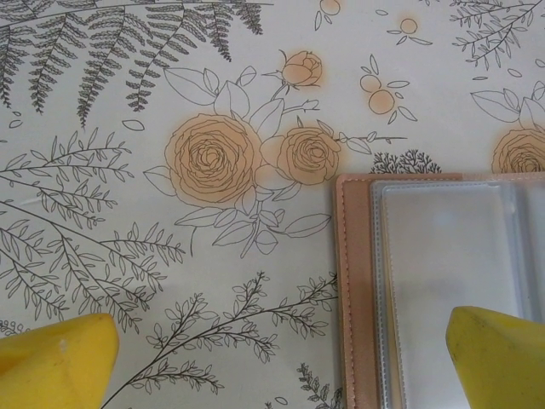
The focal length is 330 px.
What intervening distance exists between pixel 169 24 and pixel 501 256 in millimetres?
180

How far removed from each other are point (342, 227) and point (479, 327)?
66 mm

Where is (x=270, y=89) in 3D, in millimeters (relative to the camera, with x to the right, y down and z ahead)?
(-2, -51, 147)

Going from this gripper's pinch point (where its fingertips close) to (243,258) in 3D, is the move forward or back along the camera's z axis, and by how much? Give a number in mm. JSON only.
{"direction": "forward", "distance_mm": 43}

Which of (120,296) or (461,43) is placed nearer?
(120,296)

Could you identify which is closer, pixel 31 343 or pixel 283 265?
pixel 31 343

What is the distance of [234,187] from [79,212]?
6.3cm

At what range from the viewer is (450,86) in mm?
157

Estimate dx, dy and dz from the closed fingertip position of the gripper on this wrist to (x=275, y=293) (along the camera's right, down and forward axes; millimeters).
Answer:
(-2, 2, 42)

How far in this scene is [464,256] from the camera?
5.72 inches

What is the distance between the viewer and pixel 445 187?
14.8cm

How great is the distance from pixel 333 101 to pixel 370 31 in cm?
4.1

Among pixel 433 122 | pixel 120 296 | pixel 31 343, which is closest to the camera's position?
pixel 31 343

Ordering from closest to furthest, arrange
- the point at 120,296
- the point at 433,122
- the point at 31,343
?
the point at 31,343
the point at 120,296
the point at 433,122

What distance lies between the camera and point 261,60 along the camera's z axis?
0.149 metres

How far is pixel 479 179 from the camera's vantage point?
0.494 ft

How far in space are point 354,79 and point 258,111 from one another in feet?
0.155

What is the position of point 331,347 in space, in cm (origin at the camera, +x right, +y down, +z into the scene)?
(2.3, 5.8, 13.5)

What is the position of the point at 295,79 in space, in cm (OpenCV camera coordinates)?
(0.9, -5.6, 14.9)

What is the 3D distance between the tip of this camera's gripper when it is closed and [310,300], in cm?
4.5

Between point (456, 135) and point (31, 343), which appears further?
point (456, 135)

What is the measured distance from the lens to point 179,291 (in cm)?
13.2

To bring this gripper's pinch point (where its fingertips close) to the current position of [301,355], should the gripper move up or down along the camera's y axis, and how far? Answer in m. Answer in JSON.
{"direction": "down", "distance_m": 0.027}

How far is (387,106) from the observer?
15.2 cm

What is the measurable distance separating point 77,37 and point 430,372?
207mm

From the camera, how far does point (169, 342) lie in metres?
0.129

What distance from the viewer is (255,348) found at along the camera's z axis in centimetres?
13.2
